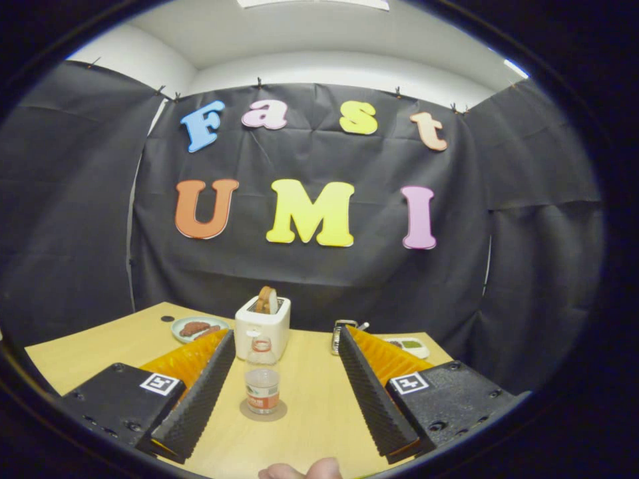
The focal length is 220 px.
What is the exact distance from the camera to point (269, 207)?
0.867 m

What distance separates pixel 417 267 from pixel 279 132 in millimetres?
937

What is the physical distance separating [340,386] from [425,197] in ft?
2.728

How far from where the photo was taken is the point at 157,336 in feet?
1.519

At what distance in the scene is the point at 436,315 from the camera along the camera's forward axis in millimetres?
782

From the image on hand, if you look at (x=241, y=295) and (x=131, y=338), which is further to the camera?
(x=241, y=295)

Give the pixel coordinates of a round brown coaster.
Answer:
[263, 417]

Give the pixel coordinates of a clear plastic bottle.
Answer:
(261,380)

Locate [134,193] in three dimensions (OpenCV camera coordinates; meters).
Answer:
(-1.017, -0.316, 0.875)

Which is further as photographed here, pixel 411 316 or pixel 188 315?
pixel 411 316

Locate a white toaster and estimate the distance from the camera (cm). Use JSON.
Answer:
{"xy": [261, 324], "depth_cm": 45.3}

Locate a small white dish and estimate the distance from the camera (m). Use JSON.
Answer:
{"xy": [411, 346], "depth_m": 0.567}

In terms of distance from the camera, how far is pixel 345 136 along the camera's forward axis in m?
0.923

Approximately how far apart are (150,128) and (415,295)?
1838 millimetres

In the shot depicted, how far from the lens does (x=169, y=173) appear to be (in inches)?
36.85

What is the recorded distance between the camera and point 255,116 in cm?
96.6

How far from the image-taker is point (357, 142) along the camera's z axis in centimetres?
91.6

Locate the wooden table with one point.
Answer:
(313, 426)

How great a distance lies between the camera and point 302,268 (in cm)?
81.0

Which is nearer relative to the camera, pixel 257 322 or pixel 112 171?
pixel 257 322

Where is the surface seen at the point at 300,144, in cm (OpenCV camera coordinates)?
(-7.2, -51.0, 92.5)

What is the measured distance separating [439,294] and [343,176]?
69.5 centimetres
